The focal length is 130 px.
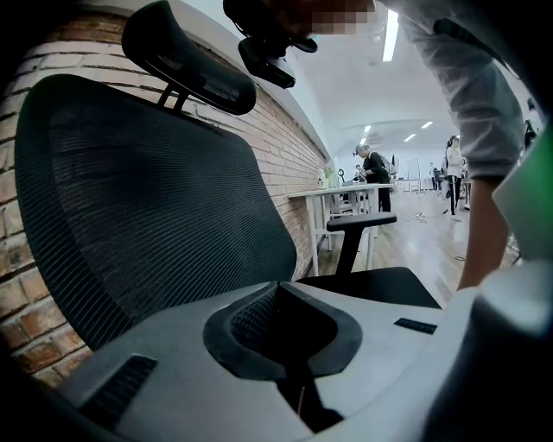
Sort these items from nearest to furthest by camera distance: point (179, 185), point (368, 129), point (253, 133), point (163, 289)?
point (163, 289) → point (179, 185) → point (253, 133) → point (368, 129)

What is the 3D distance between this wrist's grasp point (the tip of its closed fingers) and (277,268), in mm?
225

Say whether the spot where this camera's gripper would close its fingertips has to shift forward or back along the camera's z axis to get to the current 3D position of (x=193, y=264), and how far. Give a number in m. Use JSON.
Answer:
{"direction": "forward", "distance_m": 0.048}

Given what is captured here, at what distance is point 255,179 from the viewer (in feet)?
1.313

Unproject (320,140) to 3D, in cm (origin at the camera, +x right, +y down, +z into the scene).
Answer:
(81.0, -138.2, 203.4)

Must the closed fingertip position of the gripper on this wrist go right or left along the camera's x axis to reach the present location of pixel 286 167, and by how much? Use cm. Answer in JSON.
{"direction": "right", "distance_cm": 7.4}

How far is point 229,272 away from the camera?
20.5 centimetres

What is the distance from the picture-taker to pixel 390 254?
1111 mm

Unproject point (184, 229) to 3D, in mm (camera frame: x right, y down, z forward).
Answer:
(-129, 16, 162)

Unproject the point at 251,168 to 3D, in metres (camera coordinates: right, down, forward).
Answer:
(-0.079, -0.160, 0.401)

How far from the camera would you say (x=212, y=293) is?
0.538 feet

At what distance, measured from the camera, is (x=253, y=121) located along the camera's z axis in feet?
1.964

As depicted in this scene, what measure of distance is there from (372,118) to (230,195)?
4.329 metres

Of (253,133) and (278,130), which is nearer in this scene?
(253,133)

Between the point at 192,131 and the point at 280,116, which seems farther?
the point at 280,116

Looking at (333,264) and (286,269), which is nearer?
(286,269)

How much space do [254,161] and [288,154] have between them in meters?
0.645

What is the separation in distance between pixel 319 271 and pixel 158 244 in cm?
121.6

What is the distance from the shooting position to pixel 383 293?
29.7 centimetres

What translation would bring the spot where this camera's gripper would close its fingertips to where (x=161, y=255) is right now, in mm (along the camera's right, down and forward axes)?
(-148, -6, 16)

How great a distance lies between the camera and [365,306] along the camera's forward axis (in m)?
0.056

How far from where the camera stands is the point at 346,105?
2.262 m

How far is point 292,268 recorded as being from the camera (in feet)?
1.299

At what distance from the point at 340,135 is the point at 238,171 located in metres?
4.320

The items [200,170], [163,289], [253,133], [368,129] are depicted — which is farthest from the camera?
[368,129]

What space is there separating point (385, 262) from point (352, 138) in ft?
12.667

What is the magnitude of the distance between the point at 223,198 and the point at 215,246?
0.102 meters
